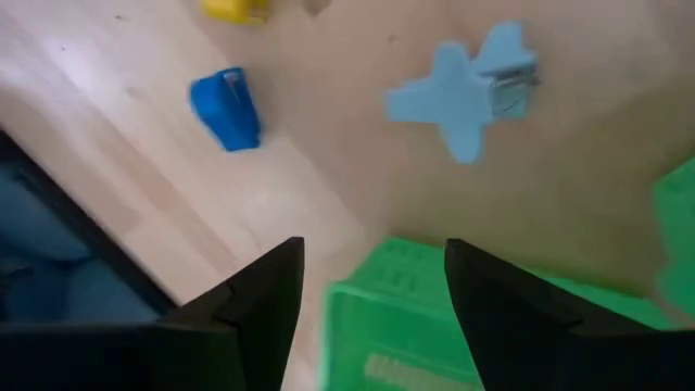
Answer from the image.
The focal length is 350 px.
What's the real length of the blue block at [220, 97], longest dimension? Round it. 4 centimetres
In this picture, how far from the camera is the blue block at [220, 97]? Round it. 15 centimetres
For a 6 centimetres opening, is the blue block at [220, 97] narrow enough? yes
